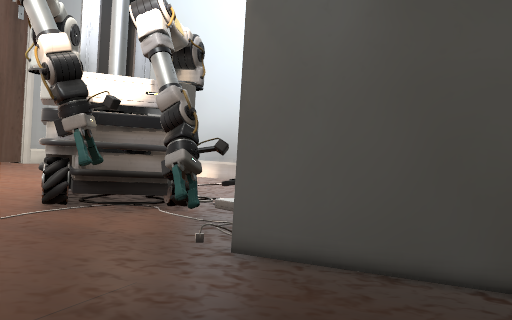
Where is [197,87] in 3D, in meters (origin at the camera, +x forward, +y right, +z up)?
(1.462, -0.176, 0.218)

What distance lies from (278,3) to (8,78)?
2830 mm

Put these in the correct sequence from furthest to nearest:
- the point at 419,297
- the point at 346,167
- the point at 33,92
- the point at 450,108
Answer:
the point at 33,92, the point at 346,167, the point at 450,108, the point at 419,297

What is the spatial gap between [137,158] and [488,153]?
0.886 meters

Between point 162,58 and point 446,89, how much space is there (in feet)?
2.123

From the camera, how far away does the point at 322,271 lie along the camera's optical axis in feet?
2.306

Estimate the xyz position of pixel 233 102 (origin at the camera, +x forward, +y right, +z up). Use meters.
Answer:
(2.858, -0.132, 0.337)

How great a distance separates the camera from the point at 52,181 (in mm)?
1199

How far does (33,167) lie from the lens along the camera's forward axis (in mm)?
2837

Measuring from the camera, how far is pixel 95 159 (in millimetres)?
1042

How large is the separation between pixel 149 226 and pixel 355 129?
1.636 feet

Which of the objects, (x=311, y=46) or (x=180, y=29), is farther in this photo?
(x=180, y=29)

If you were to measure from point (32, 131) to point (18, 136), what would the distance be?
11.6cm

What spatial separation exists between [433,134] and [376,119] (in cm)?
8.1

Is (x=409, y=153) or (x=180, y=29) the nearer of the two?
(x=409, y=153)

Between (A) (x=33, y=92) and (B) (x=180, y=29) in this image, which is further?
(A) (x=33, y=92)

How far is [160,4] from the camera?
115.7 centimetres

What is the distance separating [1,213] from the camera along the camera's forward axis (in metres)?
1.055

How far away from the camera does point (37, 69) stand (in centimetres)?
127.1

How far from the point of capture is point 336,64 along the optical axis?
0.730 m

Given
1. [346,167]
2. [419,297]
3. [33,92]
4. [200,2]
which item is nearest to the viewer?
[419,297]

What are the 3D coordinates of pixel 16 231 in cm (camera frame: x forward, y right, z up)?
(86.2, -42.4, -12.7)

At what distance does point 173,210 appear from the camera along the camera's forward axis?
128.3 cm
